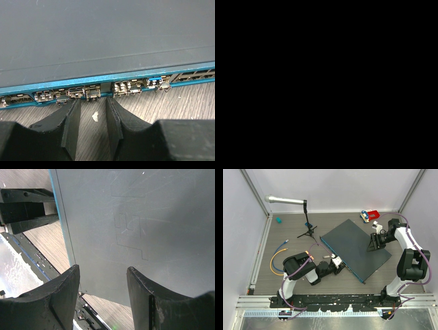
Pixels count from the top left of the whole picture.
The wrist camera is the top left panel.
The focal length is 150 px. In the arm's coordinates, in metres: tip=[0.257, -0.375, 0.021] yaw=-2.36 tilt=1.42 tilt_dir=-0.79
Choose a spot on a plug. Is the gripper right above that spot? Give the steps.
Plug: at (92, 94)
Spot straight below the gripper: (93, 98)
Offset right in the picture ≈ 0.001 m
Offset up in the picture ≈ -0.004 m
Picture right, in the arm's axes = (cos(yaw), sin(yaw)) = (cos(-2.36), sin(-2.36)) = (-0.710, -0.704)
Picture up, in the arm's axes = (-sin(yaw), cos(yaw)) = (0.704, -0.710)
Move = offset right * picture right + offset up * picture up = 0.001 * (-0.710, -0.704) + (-0.004) * (0.704, -0.710) = (-0.004, 0.002) m
New position = tip + move = (0.257, -0.375) + (-0.004, 0.002) = (0.253, -0.373) m
Distance to move = sqrt((-0.004)^2 + 0.002^2) = 0.004 m
Lined up (within 0.02 m)? 0.004 < 0.02, so yes
